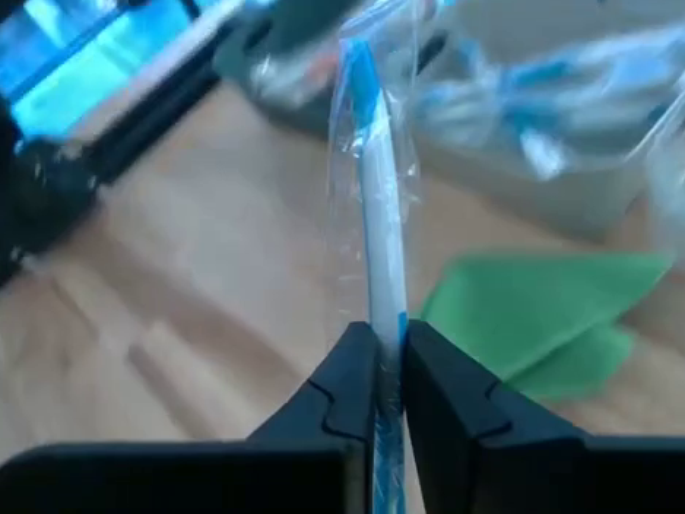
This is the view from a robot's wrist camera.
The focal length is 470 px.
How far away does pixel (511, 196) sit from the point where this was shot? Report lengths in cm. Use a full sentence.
The depth at pixel (511, 196) is 33.7 centimetres.
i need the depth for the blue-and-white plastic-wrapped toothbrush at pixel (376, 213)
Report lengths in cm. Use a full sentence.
The range from the camera to the blue-and-white plastic-wrapped toothbrush at pixel (376, 213) is 10.0 centimetres.
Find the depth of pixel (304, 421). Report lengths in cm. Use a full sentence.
In this image, the depth of pixel (304, 421) is roughly 6.2 centimetres.
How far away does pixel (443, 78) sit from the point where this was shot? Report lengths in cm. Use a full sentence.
The picture puts pixel (443, 78) at a depth of 39.8 centimetres.
